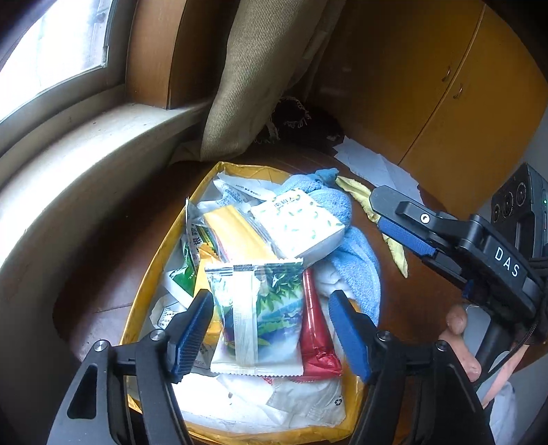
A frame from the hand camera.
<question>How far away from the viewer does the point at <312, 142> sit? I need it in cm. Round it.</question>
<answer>The depth is 48 cm.</answer>
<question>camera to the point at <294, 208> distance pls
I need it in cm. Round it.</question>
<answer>The point at <294, 208> sits about 19 cm away.</answer>
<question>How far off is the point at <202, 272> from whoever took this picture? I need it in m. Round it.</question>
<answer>0.17 m from the camera.</answer>
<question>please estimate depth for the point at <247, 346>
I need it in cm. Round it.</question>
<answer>The depth is 12 cm.</answer>
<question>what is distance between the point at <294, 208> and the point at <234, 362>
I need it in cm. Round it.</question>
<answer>Around 14 cm.</answer>
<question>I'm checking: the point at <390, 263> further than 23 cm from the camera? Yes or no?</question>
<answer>Yes.</answer>
